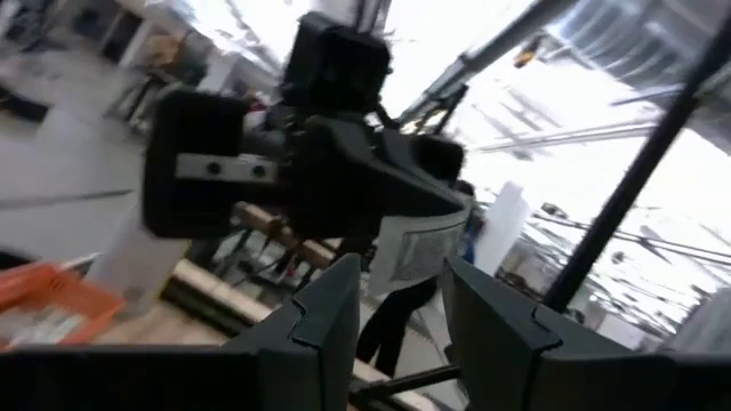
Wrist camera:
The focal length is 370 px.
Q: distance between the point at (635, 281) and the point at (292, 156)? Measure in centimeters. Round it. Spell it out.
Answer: four hundred forty-one centimetres
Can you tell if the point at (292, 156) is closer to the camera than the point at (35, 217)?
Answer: yes
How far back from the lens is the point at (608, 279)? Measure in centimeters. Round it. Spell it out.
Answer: three hundred sixty-eight centimetres
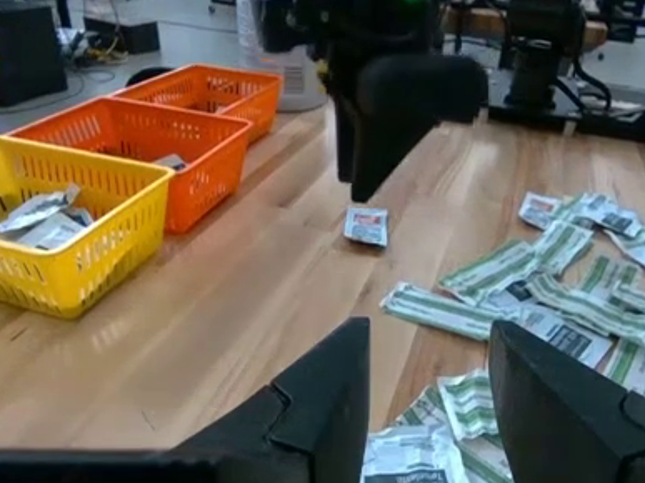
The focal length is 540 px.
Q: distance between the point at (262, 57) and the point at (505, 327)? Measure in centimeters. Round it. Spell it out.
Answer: sixty-one centimetres
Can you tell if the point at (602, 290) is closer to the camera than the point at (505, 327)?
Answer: no
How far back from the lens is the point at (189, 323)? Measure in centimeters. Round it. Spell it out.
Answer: thirty-three centimetres
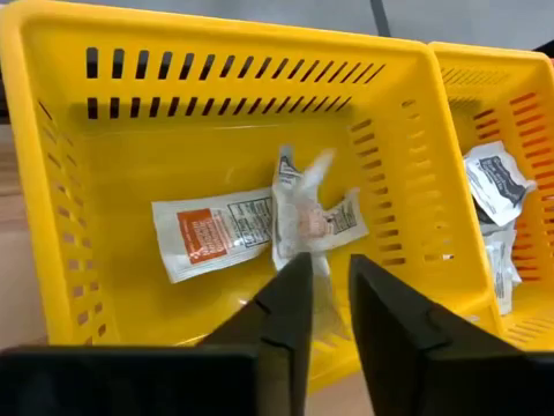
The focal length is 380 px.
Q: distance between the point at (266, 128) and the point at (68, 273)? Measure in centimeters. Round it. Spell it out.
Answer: eleven centimetres
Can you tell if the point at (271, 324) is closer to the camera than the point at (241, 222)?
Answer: yes
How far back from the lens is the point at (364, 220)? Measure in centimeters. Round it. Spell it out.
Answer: nineteen centimetres
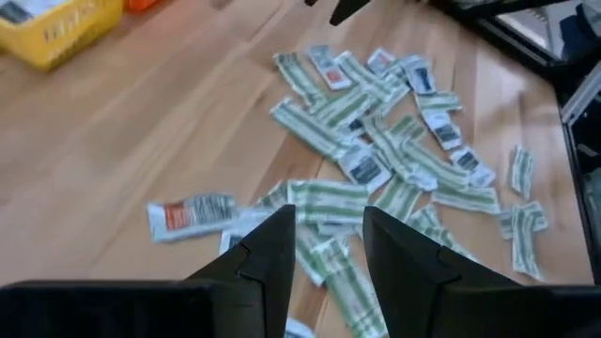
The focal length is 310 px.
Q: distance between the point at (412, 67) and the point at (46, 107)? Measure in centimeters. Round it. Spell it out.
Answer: forty-two centimetres
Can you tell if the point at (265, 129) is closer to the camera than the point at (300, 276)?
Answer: no
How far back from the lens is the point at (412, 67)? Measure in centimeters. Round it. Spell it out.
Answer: forty-three centimetres
